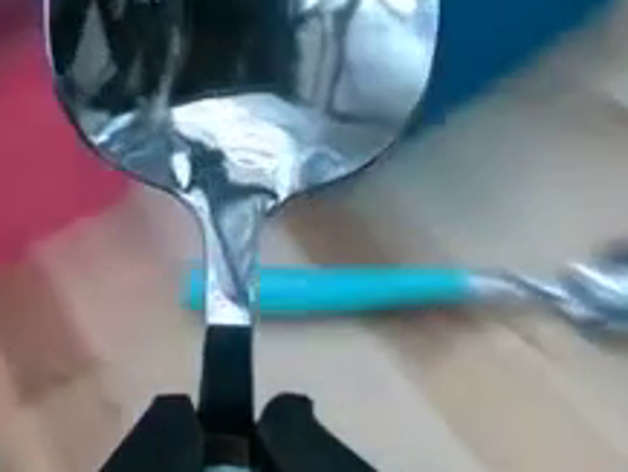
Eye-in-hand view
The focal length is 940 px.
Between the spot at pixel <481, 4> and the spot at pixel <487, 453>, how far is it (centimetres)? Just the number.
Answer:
17.9
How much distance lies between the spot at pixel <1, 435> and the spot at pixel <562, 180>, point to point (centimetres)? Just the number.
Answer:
23.7
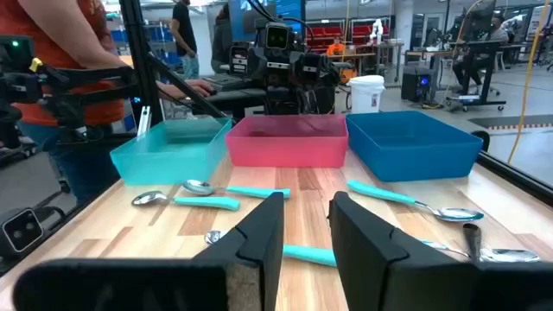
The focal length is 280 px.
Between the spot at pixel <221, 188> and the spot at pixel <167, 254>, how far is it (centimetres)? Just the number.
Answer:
15.8
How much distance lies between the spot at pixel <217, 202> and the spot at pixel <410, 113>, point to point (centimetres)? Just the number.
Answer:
51.6
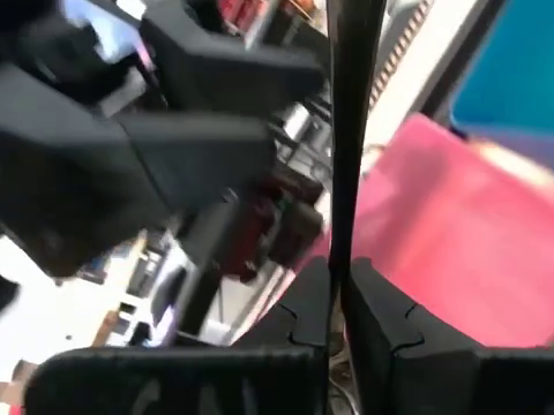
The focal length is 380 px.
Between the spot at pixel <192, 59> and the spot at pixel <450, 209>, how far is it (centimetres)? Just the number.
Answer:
19.4
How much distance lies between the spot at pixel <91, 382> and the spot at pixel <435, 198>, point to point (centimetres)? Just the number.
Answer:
26.1
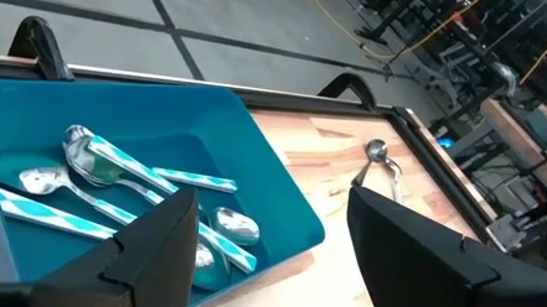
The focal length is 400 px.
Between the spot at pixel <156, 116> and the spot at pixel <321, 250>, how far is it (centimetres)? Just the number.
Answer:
23.8
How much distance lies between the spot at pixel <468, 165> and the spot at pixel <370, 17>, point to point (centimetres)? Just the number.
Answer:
291.9
